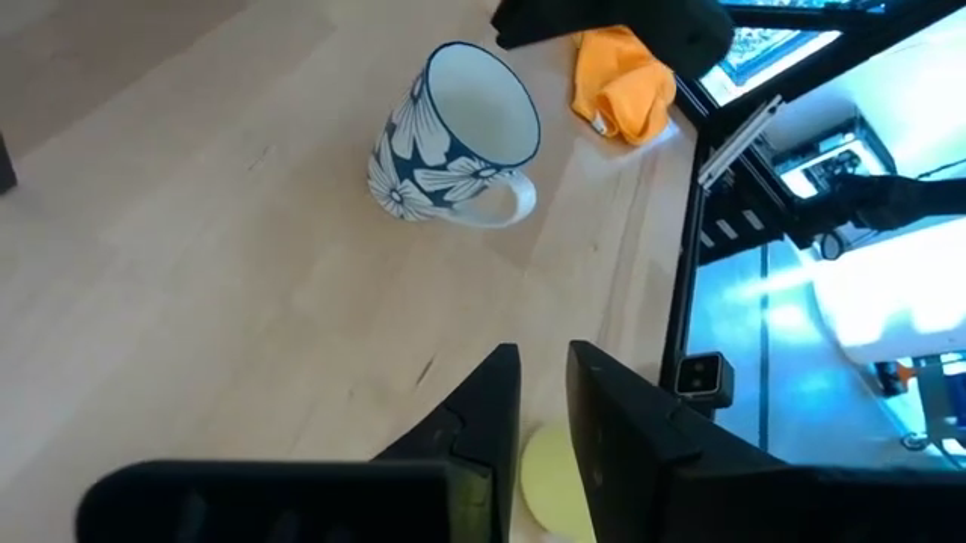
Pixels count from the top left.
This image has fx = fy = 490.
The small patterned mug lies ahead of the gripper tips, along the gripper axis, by 18.2 cm.
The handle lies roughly 24.5 cm from the fingertips.
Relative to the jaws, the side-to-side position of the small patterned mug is 2.7 cm left.
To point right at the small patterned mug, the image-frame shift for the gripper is up.
